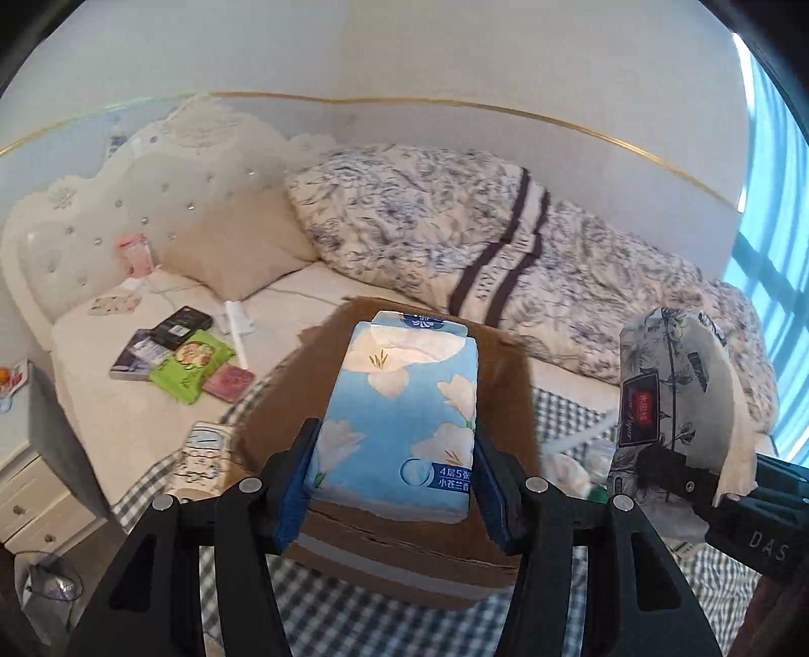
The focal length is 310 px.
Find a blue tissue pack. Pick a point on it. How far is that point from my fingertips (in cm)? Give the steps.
Where the fingertips would meet: at (391, 427), depth ~ 13.1 cm
Blue tissue pack: at (397, 420), depth ~ 9.9 cm
Ahead = object depth - fingertip depth = 9.9 - 13.1 = -3.2 cm
Right of the fingertips ~ 0.2 cm
Down from the fingertips ~ -1.1 cm
Total distance = sqrt(ahead**2 + right**2 + down**2) = sqrt((-3.2)**2 + 0.2**2 + (-1.1)**2) = 3.4 cm
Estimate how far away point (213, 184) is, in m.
0.87
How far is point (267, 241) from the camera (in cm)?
74.9
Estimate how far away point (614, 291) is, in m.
0.68
